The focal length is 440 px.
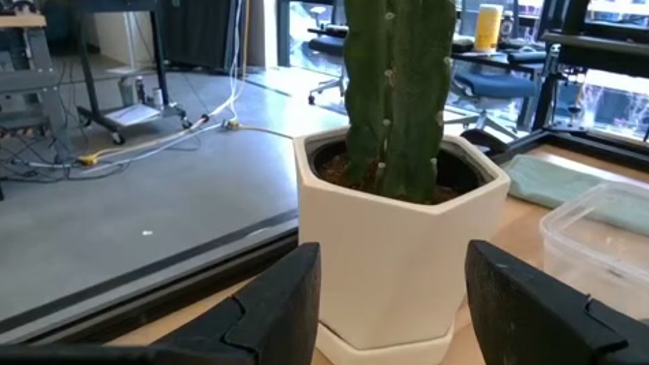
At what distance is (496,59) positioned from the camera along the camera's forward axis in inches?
68.96

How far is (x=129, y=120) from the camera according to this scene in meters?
2.746

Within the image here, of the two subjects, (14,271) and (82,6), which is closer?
(14,271)

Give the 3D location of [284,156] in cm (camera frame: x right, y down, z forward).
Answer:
(-23.4, -15.4, 267.2)

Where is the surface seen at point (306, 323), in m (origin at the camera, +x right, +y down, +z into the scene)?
(-0.004, 0.029, 0.092)

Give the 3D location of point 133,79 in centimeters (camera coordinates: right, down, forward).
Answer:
(-130.3, -69.9, 309.0)

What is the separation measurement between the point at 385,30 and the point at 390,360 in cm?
21.5

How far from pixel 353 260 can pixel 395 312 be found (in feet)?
0.156

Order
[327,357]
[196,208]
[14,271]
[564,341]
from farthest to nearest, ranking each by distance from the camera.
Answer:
1. [196,208]
2. [14,271]
3. [327,357]
4. [564,341]

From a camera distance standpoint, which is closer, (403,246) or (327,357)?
(403,246)

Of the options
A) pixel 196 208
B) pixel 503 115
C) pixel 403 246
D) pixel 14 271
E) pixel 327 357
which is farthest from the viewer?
pixel 503 115

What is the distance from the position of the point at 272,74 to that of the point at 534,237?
3.879 metres

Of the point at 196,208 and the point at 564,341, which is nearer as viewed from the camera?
the point at 564,341

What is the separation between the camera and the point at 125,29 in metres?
3.778

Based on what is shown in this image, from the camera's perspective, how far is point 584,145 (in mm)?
718

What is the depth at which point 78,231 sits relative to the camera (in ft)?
6.124

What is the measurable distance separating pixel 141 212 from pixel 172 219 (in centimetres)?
17.1

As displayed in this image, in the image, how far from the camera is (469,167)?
322mm

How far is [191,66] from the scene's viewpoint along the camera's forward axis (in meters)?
4.053

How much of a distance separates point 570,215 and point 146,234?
5.751ft

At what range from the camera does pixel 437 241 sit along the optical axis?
0.846 feet

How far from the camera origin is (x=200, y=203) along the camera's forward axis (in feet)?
6.972

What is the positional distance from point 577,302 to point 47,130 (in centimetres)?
288.3
